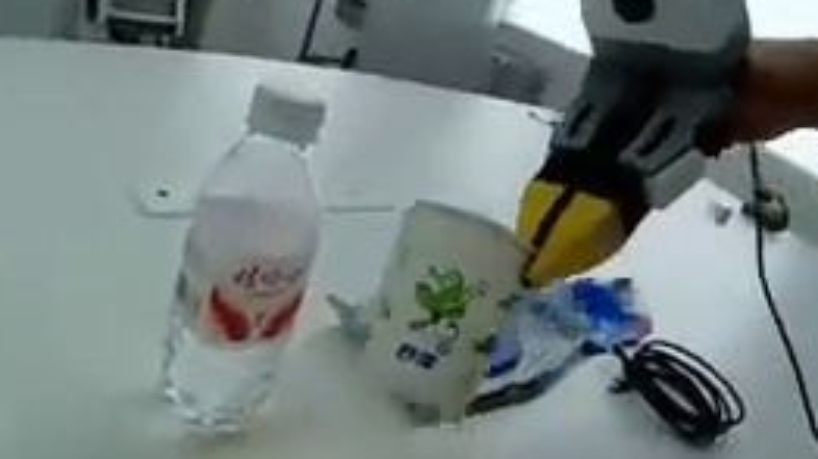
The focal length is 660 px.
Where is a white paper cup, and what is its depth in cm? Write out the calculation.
Location: (451, 285)
Opposite edges: (406, 405), (478, 216)
Span in pixels = sqrt((478 - 406)^2 + (405 - 216)^2) = 202 px
True span ≈ 9.1 cm
Distance = focal length * true span / span in pixels = 660 * 9.1 / 202 = 29.7 cm
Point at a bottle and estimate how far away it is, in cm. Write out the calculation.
Location: (257, 229)
Opposite edges: (186, 243), (306, 276)
Span in pixels = sqrt((306 - 186)^2 + (276 - 243)^2) = 124 px
True span ≈ 5.6 cm
Distance = focal length * true span / span in pixels = 660 * 5.6 / 124 = 29.8 cm
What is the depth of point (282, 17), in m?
3.580
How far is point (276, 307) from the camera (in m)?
0.298
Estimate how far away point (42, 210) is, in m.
0.473
